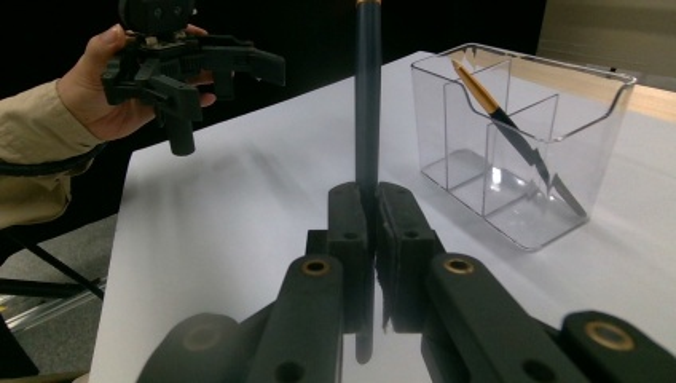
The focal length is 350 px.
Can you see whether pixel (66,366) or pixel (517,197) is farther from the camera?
Depth comparison of pixel (66,366) and pixel (517,197): the farther is pixel (66,366).

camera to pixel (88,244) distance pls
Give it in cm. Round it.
From where the picture was taken, pixel (88,244) is about 150 centimeters away.

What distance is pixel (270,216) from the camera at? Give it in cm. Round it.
From the viewpoint of this photo, pixel (270,216) is 32 centimeters away.

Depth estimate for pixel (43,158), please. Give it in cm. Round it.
Judging by eye, pixel (43,158) is 32 centimeters from the camera.

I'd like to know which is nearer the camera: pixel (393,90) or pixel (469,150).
In the comparison between pixel (393,90) and pixel (469,150), the closer to the camera is pixel (469,150).

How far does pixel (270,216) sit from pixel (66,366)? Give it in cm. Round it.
The vector from pixel (66,366) to pixel (270,216) has a length of 120 centimeters.

